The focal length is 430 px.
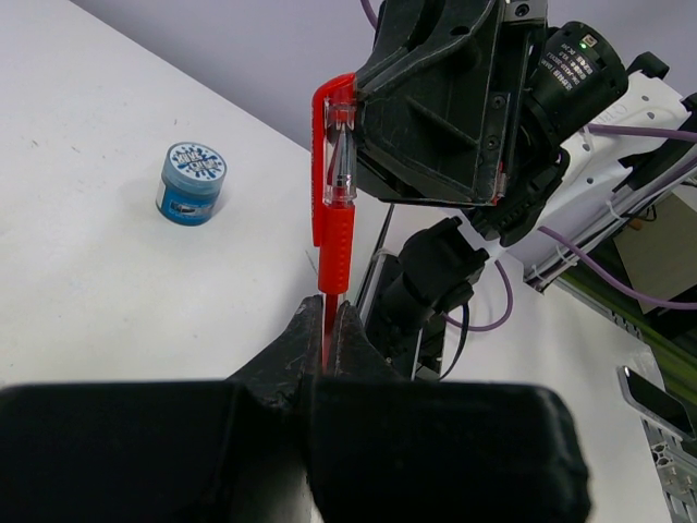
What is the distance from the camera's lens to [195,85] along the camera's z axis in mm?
672

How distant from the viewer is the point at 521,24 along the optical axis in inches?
7.60

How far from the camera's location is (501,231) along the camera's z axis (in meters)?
0.325

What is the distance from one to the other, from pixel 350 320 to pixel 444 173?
85 mm

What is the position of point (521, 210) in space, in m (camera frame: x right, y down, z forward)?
(0.126, -0.040, 0.311)

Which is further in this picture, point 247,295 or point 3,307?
point 247,295

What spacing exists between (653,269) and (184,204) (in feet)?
11.338

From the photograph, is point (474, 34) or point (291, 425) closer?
point (291, 425)

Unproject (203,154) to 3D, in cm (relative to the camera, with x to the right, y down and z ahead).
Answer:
(-16.1, -12.3, 47.1)

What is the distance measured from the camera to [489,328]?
630 mm

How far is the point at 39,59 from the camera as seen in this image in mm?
544

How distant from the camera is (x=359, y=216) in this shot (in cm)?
66.6

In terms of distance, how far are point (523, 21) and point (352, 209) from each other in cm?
13.8

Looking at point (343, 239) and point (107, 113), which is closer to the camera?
point (343, 239)

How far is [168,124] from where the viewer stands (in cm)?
58.2

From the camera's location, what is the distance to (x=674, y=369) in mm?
2503

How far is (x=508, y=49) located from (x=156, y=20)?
0.674 m

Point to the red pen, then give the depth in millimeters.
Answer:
[333,218], 125 millimeters
